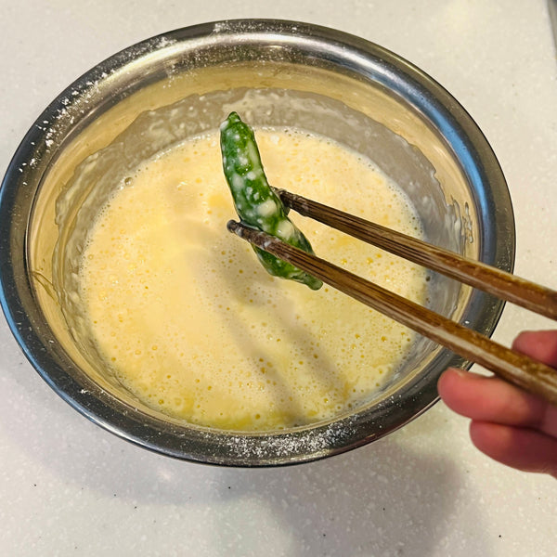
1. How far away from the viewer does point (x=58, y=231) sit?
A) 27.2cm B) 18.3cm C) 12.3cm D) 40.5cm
D) 40.5cm
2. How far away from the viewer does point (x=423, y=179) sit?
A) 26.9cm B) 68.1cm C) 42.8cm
C) 42.8cm
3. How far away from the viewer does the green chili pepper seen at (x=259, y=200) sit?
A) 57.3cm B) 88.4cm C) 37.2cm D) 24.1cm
C) 37.2cm
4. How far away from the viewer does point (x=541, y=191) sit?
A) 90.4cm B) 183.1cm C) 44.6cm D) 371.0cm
C) 44.6cm
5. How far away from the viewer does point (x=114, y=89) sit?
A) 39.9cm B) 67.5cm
A) 39.9cm
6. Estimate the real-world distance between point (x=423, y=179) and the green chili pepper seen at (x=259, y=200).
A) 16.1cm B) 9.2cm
B) 9.2cm
